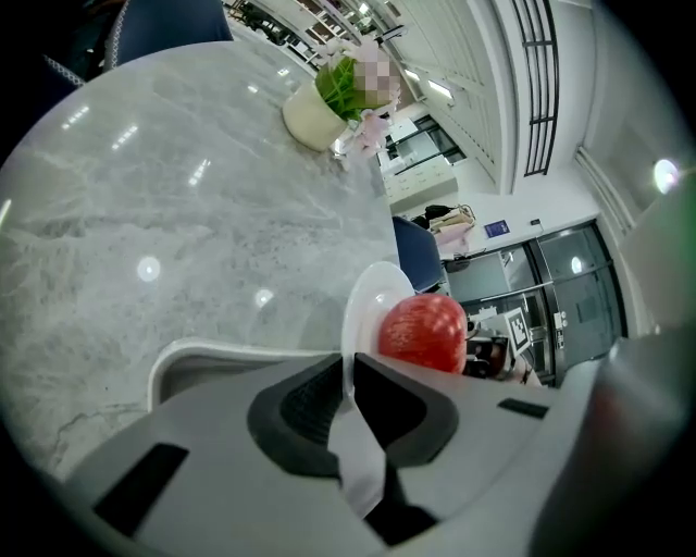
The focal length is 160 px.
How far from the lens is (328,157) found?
258mm

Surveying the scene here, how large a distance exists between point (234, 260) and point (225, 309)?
36 millimetres

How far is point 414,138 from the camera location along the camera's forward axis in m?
4.099

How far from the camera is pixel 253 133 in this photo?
0.137 meters

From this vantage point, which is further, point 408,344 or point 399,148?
point 399,148

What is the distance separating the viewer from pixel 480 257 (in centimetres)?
288.6

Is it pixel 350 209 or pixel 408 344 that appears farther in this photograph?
pixel 350 209

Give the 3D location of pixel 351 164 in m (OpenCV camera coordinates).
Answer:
(0.011, -0.251, 0.332)

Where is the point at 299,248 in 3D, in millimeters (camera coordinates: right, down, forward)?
(-47, -27, 160)

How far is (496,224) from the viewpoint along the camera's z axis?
2.540 m

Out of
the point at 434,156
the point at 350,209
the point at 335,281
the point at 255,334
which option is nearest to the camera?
the point at 255,334

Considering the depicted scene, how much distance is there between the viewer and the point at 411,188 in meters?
3.463

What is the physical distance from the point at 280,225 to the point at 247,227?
0.109 feet

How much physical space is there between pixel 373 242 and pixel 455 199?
13.489ft

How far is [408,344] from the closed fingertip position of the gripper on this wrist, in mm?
46

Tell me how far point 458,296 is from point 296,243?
3708 mm

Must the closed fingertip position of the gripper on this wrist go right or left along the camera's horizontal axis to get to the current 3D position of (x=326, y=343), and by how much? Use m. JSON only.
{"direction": "left", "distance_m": 0.028}

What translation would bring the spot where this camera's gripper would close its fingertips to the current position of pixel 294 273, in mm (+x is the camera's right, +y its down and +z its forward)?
(-57, -55, 38)

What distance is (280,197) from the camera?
6.02 inches

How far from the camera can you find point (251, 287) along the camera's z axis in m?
0.113

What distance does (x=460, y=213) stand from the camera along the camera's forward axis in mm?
2604

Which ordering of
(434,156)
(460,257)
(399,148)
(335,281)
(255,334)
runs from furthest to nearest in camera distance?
(399,148) > (434,156) > (460,257) > (335,281) > (255,334)

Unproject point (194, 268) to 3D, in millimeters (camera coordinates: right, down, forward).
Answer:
(-98, -5, 83)

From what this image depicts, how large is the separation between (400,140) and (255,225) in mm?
6311

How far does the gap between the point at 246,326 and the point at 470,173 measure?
491.9cm

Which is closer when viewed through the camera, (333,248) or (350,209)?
(333,248)
